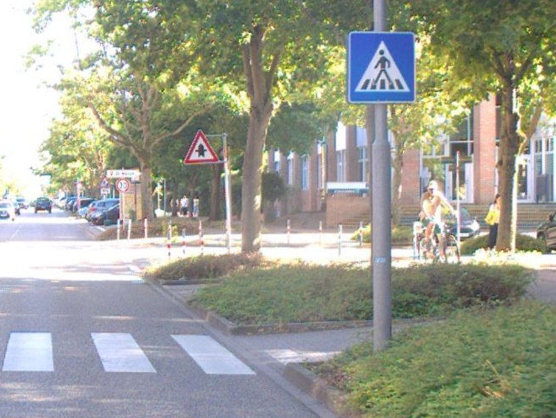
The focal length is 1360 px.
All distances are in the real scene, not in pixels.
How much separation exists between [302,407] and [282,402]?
0.24 metres

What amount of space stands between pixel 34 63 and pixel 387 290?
1512 inches

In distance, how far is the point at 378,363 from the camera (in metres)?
10.7

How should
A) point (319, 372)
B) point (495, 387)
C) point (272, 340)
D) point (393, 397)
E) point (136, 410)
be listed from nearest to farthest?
point (495, 387), point (393, 397), point (136, 410), point (319, 372), point (272, 340)

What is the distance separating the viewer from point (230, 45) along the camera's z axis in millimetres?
28087

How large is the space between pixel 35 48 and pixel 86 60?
6.71 meters

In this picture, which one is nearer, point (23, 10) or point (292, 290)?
point (292, 290)

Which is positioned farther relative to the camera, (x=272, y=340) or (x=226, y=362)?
(x=272, y=340)

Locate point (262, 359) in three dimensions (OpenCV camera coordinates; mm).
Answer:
(-165, 1528, 14601)

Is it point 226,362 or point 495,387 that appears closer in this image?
point 495,387

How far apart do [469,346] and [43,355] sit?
20.5ft

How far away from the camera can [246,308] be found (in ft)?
61.0

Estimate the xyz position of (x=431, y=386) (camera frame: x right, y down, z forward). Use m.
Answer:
(1.01, 1.11, 9.11)

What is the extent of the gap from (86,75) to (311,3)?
31.7 metres

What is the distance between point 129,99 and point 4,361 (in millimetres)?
45734

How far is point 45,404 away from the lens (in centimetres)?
1086

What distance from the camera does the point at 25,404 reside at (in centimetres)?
1077

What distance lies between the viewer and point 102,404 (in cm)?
1078

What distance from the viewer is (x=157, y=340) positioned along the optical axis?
16014 mm

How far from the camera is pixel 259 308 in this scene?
1828 cm

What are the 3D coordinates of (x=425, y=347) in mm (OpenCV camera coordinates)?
(1112, 1007, 10533)

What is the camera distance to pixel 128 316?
19.7 m

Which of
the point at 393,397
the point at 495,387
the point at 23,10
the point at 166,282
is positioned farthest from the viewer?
the point at 23,10
